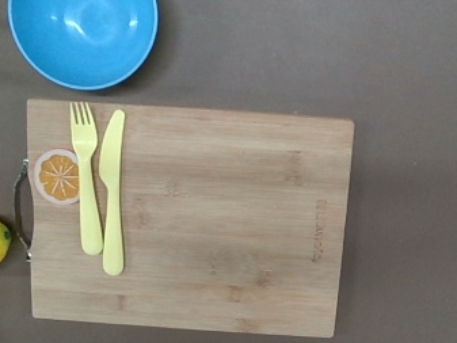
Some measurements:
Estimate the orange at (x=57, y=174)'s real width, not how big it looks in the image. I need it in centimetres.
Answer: 4.5 cm
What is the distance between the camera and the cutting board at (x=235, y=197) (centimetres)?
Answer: 54.1 cm
